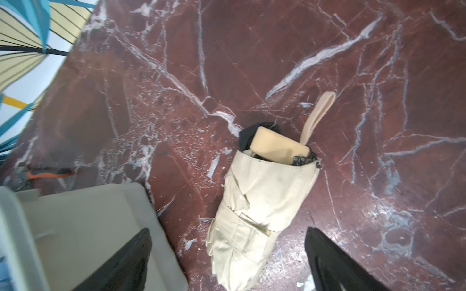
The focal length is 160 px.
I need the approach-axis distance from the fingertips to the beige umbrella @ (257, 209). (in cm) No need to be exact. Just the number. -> 5
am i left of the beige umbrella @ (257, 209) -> Yes.
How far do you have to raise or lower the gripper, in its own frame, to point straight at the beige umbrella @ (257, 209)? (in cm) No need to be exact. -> down by 3
